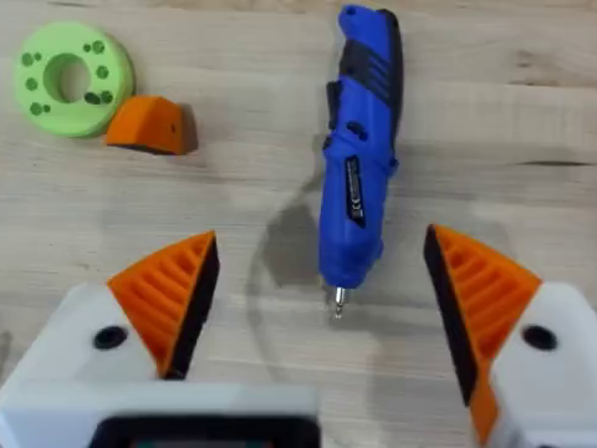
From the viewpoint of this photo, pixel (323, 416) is 379 millimetres away.
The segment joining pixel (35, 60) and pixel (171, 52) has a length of 103 millimetres.
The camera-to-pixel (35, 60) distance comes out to 358 millimetres.
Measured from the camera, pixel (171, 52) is 367 millimetres away.
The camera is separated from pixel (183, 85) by 368 millimetres.
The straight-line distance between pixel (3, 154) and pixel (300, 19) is 270 millimetres.
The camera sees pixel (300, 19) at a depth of 357 millimetres.
